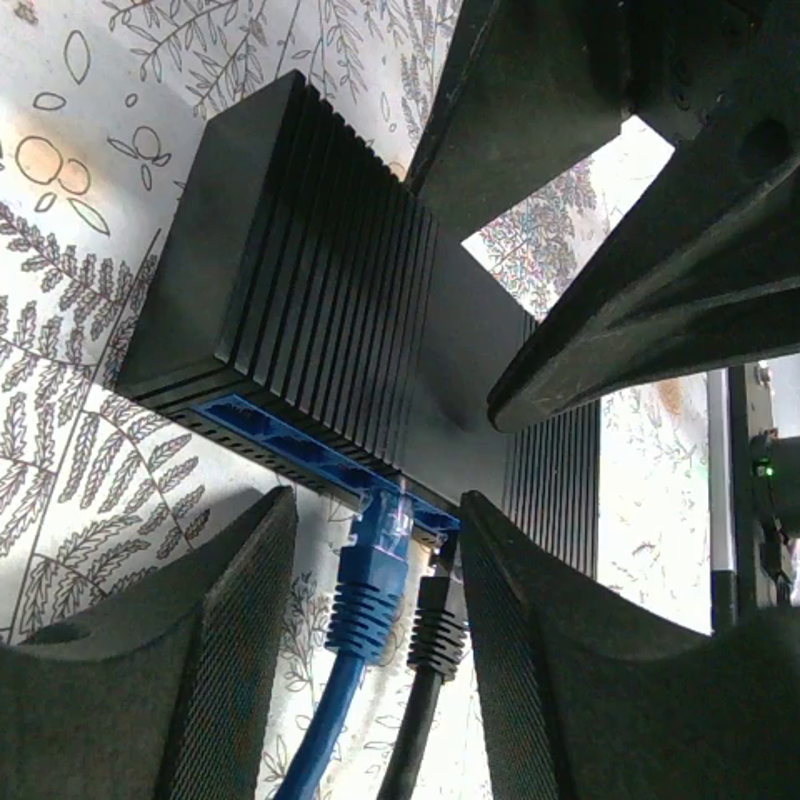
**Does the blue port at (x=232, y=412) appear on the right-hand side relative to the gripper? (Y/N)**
N.

